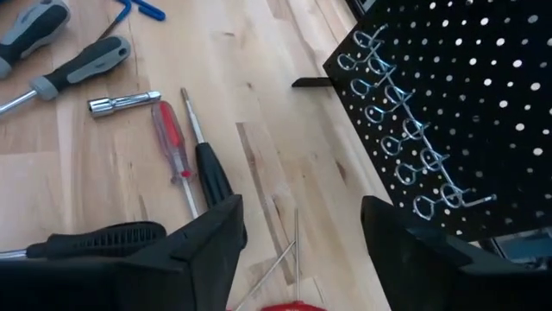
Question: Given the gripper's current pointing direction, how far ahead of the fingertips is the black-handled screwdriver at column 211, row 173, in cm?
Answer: 16.2 cm

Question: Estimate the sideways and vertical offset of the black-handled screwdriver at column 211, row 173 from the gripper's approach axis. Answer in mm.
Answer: 77 mm left, then 58 mm down

